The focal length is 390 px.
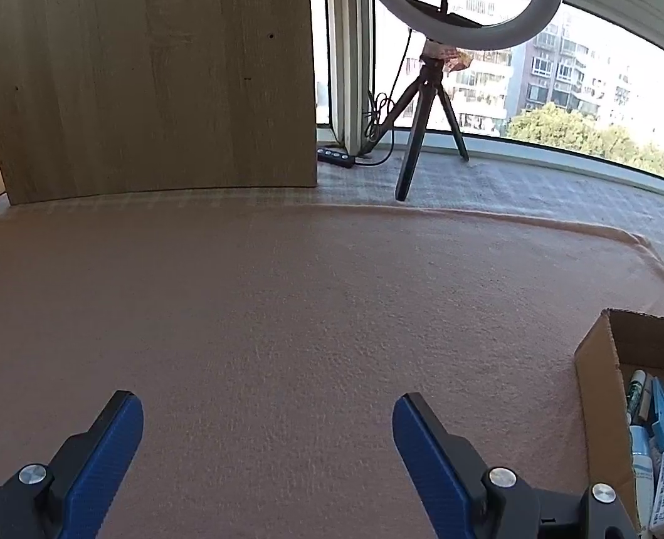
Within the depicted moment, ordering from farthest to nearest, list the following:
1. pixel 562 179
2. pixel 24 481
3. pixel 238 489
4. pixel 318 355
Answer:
pixel 562 179 → pixel 318 355 → pixel 238 489 → pixel 24 481

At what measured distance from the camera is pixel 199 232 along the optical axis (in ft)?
1.428

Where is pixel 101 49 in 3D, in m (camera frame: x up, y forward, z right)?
(0.305, 0.389, -0.290)

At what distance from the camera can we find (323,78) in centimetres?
56.0

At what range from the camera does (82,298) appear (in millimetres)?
351

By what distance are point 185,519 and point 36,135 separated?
57.7cm

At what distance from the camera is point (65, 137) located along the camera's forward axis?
0.454m

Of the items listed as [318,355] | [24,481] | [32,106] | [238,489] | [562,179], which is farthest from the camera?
[562,179]

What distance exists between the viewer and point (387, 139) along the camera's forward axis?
2.011 ft

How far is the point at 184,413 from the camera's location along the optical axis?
0.880 ft

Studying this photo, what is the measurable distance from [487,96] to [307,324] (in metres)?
0.633

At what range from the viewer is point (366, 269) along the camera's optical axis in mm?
395

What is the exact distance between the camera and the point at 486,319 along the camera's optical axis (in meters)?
0.350

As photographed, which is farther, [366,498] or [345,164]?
[345,164]

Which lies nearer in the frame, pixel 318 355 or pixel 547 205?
pixel 318 355

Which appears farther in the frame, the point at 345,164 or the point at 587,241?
the point at 345,164

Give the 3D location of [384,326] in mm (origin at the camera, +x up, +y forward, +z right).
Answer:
(-50, 341, 48)

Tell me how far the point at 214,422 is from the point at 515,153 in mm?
633

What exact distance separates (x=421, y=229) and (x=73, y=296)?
40.5 centimetres

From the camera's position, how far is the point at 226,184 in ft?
1.669

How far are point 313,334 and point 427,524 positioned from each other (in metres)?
0.185

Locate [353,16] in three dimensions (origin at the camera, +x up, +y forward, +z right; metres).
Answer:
(0.342, 0.445, 0.043)

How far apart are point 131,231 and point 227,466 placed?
327 millimetres
